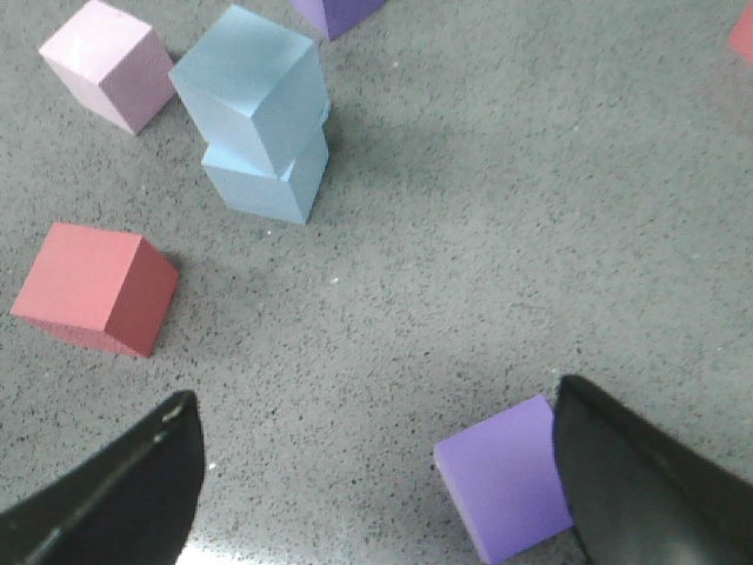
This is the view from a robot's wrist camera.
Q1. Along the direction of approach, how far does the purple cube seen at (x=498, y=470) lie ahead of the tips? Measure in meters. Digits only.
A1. 0.134

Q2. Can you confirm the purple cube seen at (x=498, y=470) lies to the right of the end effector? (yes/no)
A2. Yes.

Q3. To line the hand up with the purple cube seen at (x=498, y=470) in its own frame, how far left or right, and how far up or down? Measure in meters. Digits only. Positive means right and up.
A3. (0.057, -0.121)

